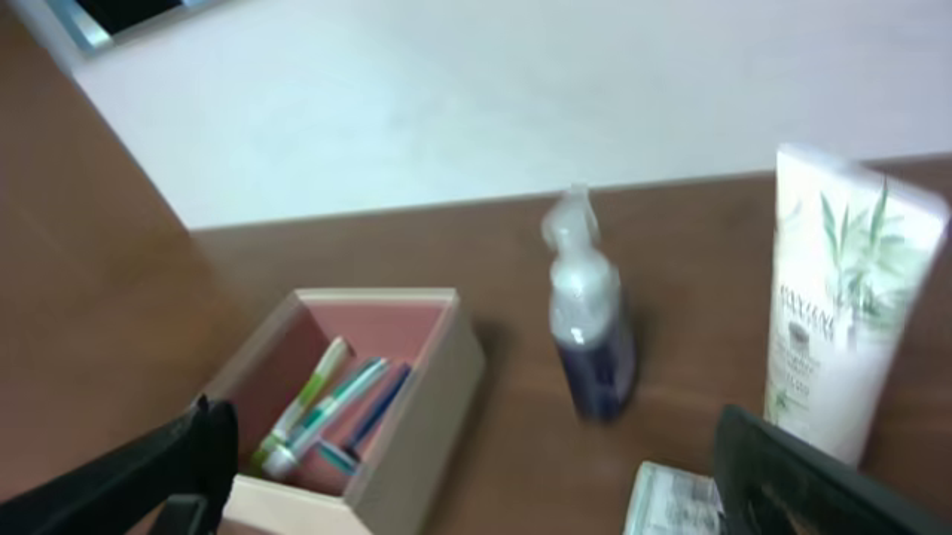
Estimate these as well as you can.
Question: If the two were slid sideways, each keeping its distance from the camera, until they overlapped in the picture, which of the white Pantene tube or the spray bottle at pixel (586, 312) would be partly hidden?
Answer: the spray bottle

Question: A bar sliding in from the left side of the image would reach which one last, the spray bottle at pixel (586, 312) or the white Pantene tube?
Answer: the white Pantene tube

Question: Which direction, as seen by the camera, would carry the white Pantene tube away from the spray bottle at pixel (586, 312) rather than toward it: left or right?
Answer: right

Question: With only the camera's flash as light, would the white Pantene tube receive less flash light than the spray bottle at pixel (586, 312)?
Answer: no

Question: If the photo were a map with north at the top, would the spray bottle at pixel (586, 312) be north of the white Pantene tube?
Answer: no

